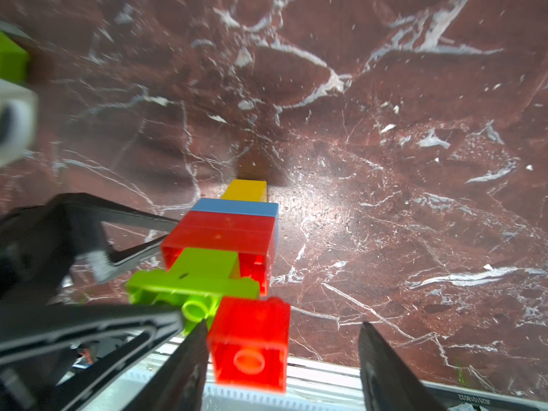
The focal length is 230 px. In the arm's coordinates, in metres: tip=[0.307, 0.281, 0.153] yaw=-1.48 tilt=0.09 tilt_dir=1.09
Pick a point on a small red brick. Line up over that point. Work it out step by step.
Small red brick: pixel (251, 341)
Spot straight below the gripper: (284, 333)
Offset right in the image ≈ -0.013 m
Offset up in the image ≈ 0.000 m
Image right, in the arm's axes = (cos(yaw), sin(yaw)) = (cos(-1.48), sin(-1.48)) = (0.091, -0.996)
Image up, in the arm's axes = (-sin(yaw), cos(yaw)) = (0.996, 0.091)
Move = offset right · image right + offset up · image up = -0.013 · (0.091, -0.996) + 0.000 · (0.996, 0.091) = (-0.001, 0.013) m
Goal = tip + move = (0.307, 0.281) + (-0.001, 0.013) = (0.306, 0.294) m
Distance to move = √((-0.001)² + 0.013²) = 0.013 m
Lined up already (within 0.02 m)? 0.013 < 0.02, so yes
